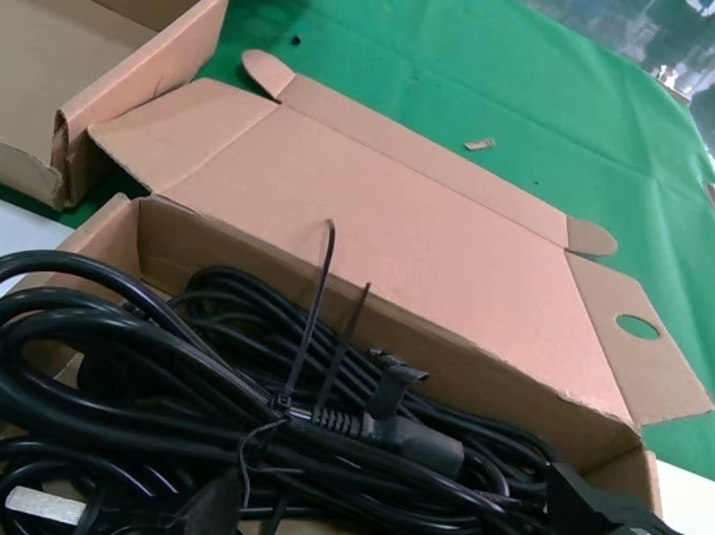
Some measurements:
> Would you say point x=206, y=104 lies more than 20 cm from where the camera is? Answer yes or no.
yes
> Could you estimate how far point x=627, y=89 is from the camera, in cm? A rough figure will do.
63 cm
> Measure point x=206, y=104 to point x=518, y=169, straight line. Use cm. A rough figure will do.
26 cm
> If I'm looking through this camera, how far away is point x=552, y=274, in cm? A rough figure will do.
31 cm
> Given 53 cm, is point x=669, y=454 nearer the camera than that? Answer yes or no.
yes
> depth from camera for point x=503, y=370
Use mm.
224 mm
